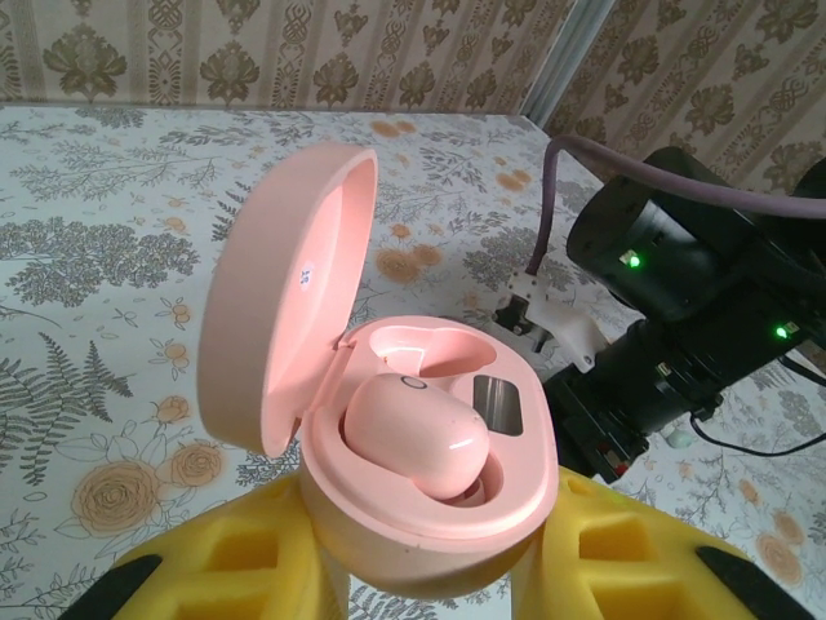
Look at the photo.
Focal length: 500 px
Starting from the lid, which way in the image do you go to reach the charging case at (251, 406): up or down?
down
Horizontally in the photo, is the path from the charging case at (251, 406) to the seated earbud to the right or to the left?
right
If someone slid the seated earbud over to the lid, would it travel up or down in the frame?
up
